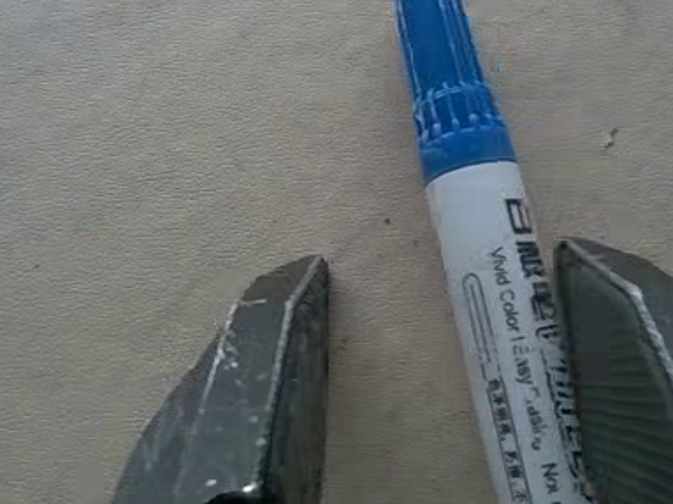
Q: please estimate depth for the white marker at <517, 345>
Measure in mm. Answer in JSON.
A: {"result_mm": 89}
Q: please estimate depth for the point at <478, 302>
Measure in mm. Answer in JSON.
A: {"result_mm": 88}
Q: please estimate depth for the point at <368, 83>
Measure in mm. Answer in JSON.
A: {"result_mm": 118}
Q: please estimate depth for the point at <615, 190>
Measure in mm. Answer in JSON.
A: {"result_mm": 107}
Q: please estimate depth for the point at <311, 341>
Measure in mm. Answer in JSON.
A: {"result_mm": 81}
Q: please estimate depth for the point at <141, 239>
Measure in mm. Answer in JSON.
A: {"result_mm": 112}
